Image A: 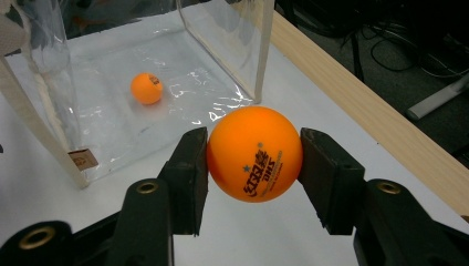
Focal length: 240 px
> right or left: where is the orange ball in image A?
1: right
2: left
2: left
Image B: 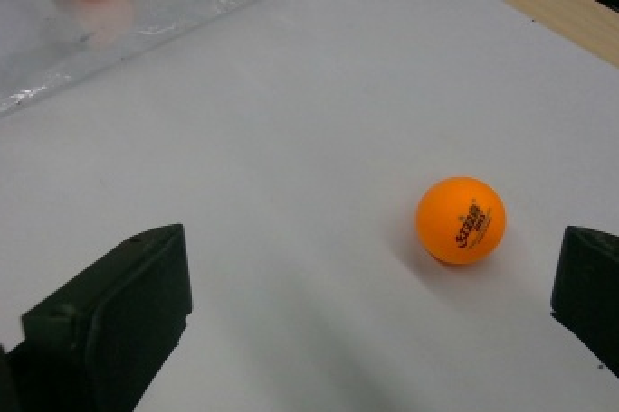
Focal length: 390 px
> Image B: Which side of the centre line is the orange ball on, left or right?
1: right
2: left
1: right
